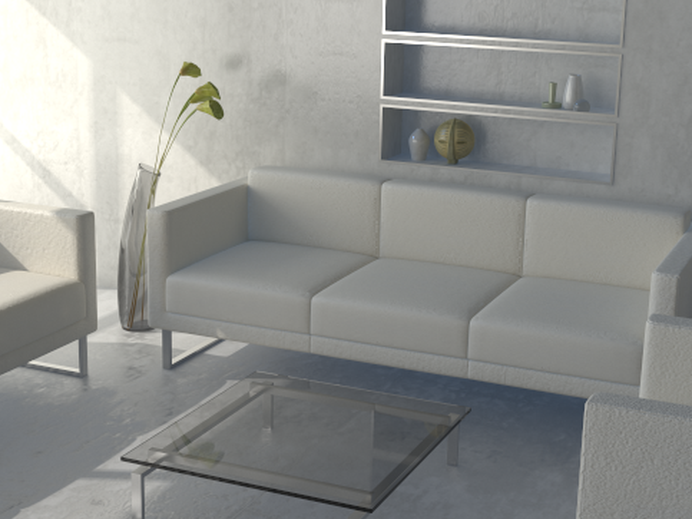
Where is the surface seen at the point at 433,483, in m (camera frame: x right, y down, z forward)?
(0.26, 0.66, 3.74)

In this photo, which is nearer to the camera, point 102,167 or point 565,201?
point 565,201

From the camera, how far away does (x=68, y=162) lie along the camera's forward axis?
5.64 m

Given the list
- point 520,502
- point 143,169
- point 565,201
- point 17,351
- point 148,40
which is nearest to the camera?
point 520,502

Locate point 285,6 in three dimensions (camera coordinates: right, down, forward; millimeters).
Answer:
(-238, -1004, 5044)

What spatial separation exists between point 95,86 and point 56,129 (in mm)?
291

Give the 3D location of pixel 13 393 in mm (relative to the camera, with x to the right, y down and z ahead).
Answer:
(-1139, 459, 4394)

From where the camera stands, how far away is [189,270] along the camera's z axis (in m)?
4.57

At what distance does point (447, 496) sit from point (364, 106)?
6.14 ft

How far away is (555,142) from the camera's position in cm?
494

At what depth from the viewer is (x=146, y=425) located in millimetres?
4139

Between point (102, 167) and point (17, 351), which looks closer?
point (17, 351)

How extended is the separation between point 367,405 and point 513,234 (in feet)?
3.60

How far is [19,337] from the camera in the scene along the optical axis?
4149 mm

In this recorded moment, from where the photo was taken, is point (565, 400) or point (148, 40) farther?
point (148, 40)

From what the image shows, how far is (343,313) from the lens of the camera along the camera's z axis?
4.28 metres

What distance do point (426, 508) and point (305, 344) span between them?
0.97 metres

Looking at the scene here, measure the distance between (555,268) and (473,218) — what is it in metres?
0.35

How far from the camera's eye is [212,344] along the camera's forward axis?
494 cm

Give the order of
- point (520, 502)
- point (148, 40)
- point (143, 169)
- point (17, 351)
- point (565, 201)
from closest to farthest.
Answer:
point (520, 502), point (17, 351), point (565, 201), point (143, 169), point (148, 40)

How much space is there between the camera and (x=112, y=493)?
11.9 feet

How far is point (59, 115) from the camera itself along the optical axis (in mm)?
5600

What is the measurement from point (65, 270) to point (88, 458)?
2.79 feet
